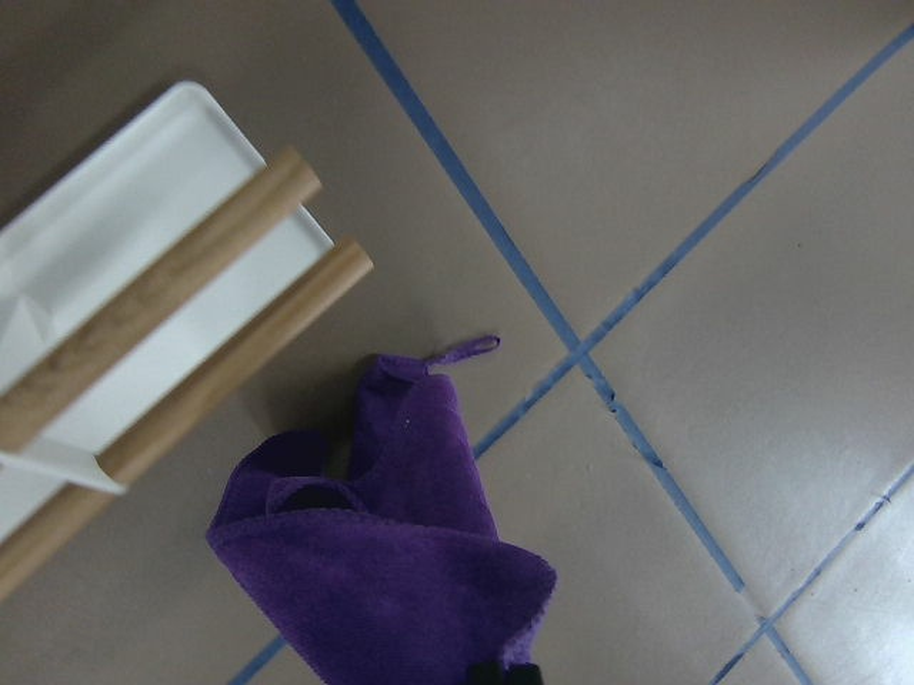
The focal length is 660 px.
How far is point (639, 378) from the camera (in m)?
0.469
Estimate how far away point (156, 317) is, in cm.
20.2
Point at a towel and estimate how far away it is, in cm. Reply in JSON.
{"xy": [384, 572], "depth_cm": 21.7}
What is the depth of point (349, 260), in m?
0.245
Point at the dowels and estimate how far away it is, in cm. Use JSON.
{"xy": [172, 271], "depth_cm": 19.9}
